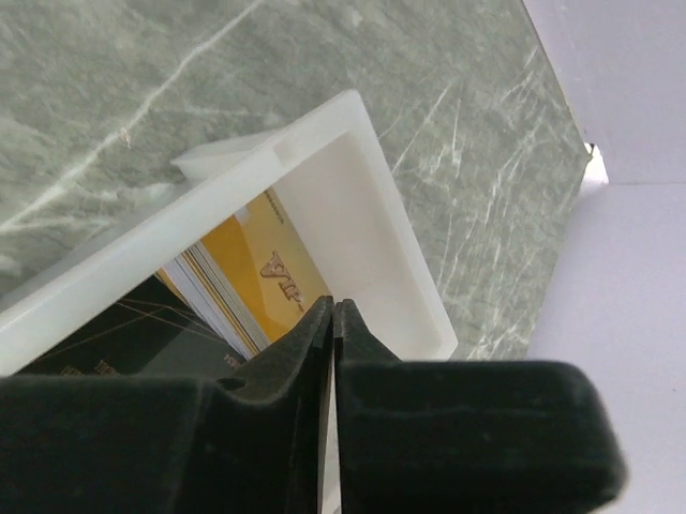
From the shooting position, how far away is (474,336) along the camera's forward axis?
13.71 inches

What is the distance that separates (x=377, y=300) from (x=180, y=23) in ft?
0.474

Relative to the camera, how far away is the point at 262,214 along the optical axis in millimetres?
171

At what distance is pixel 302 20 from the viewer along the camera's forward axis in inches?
8.15

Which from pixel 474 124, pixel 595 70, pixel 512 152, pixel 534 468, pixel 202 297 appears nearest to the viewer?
pixel 534 468

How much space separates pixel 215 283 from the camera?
0.160 m

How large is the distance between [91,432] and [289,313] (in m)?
0.152

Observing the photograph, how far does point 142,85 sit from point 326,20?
102mm

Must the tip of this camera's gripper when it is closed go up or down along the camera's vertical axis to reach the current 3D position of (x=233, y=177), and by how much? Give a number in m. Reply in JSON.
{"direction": "up", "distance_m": 0.037}

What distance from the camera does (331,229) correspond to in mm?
180

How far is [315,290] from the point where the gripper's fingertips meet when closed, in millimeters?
46

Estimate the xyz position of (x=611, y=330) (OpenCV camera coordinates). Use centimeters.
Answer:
(26.7, 7.8, 42.8)

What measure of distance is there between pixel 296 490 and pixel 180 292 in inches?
3.93

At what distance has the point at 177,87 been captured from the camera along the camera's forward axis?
0.172m

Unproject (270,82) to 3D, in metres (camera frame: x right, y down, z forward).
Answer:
(-0.038, -0.082, 0.200)

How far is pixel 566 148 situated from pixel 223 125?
362mm

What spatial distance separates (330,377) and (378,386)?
0.083 m

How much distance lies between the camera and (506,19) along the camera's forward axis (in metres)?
0.323

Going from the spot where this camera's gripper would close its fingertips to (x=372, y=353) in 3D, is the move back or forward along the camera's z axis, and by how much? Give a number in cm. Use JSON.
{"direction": "back", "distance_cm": 5.8}

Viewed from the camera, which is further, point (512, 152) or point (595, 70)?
point (595, 70)

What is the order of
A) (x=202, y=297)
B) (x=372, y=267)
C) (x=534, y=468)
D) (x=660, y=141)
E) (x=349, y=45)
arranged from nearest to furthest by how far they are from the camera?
(x=534, y=468) < (x=202, y=297) < (x=372, y=267) < (x=349, y=45) < (x=660, y=141)

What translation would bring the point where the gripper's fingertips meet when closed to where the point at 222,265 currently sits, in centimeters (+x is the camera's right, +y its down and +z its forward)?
(-4.6, -1.3, 1.1)

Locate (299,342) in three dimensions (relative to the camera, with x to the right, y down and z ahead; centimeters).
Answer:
(-1.2, 2.1, 10.0)

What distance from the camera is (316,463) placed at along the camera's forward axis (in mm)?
90

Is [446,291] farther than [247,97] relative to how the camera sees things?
Yes

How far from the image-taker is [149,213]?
0.557 ft

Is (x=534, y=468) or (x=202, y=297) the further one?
(x=202, y=297)
